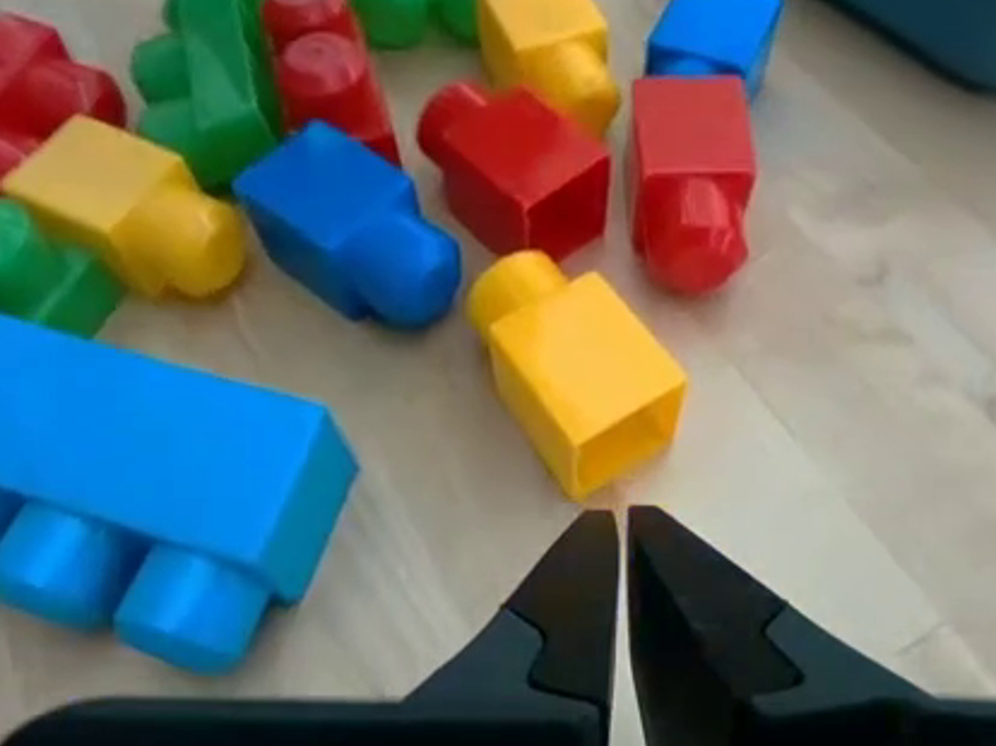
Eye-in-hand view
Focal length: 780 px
Splitting the picture with one vertical line so the red block at (691, 172) and the yellow block at (114, 200) land on different sides, which side gets the yellow block at (114, 200): left or right?
Left.

Sliding the red block at (691, 172) straight sideways in the image until it meets the long blue block at (39, 465), which direction would it travel: right or left?
Left.

If I pad the canvas so the long blue block at (39, 465) ends up centred, which side needs no padding, left or right?
Right.

Seen from the wrist camera, if the arm fetches the yellow block at (114, 200) and brings it back to the gripper's starting point, is the trip back a move to the left?
No.

If detections are sorted by top-left-origin y in ascending order, which comes first, the yellow block at (114, 200) or the long blue block at (39, 465)?
The yellow block.

